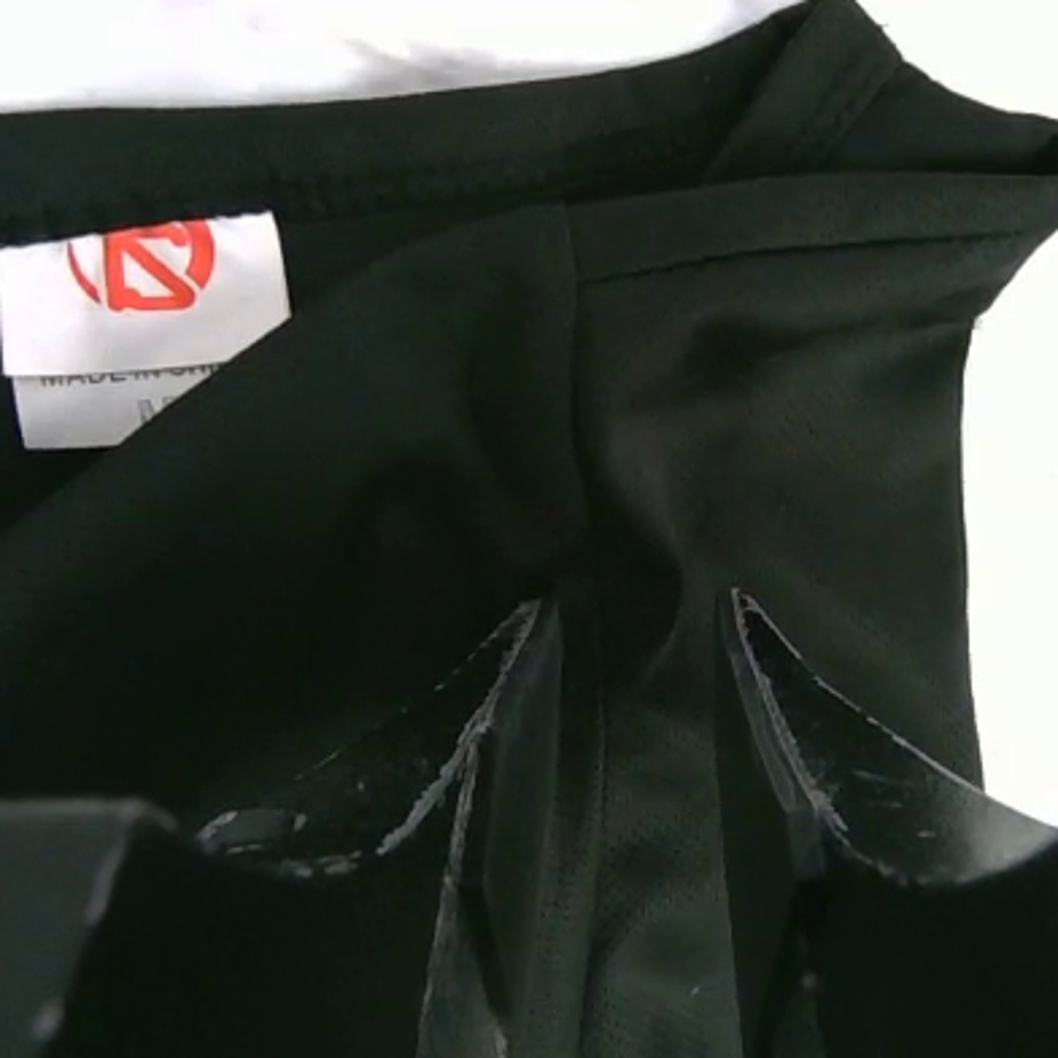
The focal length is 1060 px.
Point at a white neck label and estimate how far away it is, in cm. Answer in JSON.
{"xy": [141, 325], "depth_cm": 12.6}
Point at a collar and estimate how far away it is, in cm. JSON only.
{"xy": [843, 214], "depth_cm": 15.2}
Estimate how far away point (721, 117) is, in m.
0.148
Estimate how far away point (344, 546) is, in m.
0.140
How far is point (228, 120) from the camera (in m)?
0.124
